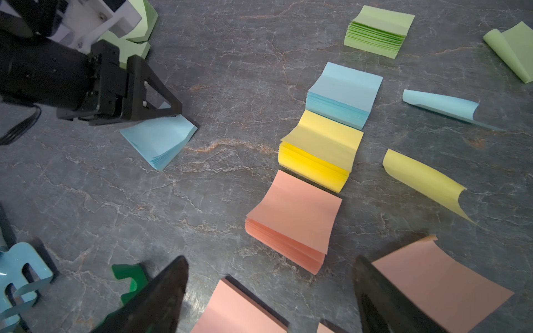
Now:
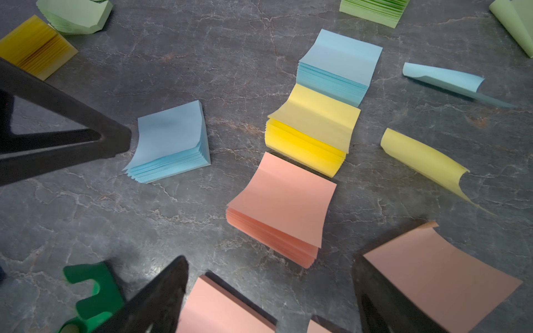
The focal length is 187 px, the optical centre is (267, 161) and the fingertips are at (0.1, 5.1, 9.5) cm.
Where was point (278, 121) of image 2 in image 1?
[289, 144]
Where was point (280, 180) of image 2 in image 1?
[292, 195]
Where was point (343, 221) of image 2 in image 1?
[349, 233]
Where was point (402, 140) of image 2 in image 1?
[402, 160]
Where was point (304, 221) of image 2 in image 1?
[313, 231]
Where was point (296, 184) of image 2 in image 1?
[306, 198]
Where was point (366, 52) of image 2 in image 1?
[368, 82]
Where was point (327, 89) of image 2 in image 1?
[333, 114]
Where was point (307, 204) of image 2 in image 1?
[316, 216]
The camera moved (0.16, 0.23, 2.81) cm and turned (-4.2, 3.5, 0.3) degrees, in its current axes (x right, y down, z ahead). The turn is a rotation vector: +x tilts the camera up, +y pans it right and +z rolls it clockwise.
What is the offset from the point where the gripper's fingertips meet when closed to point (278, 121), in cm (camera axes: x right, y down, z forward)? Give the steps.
In image 1: (289, 144)
Lens distortion: small
Without the rotation = (289, 144) rotated by (4.2, -3.5, -0.3) degrees = (278, 130)
Parallax in y = 130 − 121 = 9 px, too small to triangulate
Depth ≈ 17.1 cm
Right of the camera ≈ 1.0 cm
Down from the camera ≈ -3.4 cm
From the fingertips = (right, down, depth) − fingertips = (1.0, -3.4, 17.1) − (0.1, 5.1, 9.5) = (0.9, -8.5, 7.6) cm
Between the fingers? no
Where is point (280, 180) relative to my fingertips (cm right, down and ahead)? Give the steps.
In image 1: (292, 195)
Lens distortion: small
Without the rotation = (292, 195) rotated by (4.2, -3.5, -0.3) degrees = (280, 181)
Parallax in y = 181 − 180 = 1 px, too small to triangulate
Depth ≈ 18.3 cm
Right of the camera ≈ 1.3 cm
Down from the camera ≈ 1.7 cm
From the fingertips = (right, down, depth) − fingertips = (1.3, 1.7, 18.3) − (0.1, 5.1, 9.5) = (1.2, -3.4, 8.8) cm
Between the fingers? no
